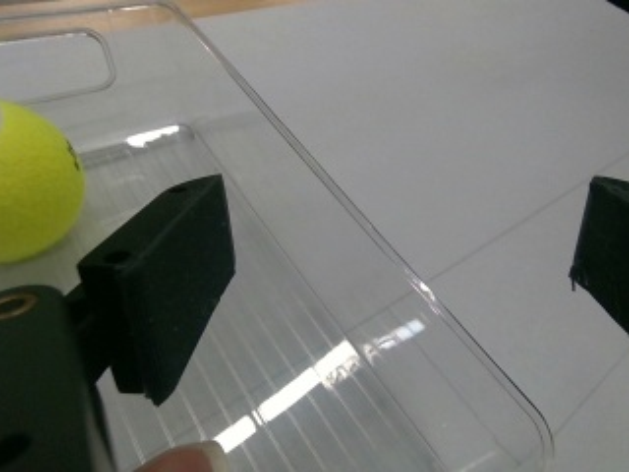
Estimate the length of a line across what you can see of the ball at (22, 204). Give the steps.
Physical size ≈ 6.0 cm
Endpoints: (22, 107), (22, 258)
Apparent size = 258 − 107 = 151 px
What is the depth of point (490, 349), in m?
0.210
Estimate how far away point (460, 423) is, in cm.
18.3
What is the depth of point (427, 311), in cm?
21.6
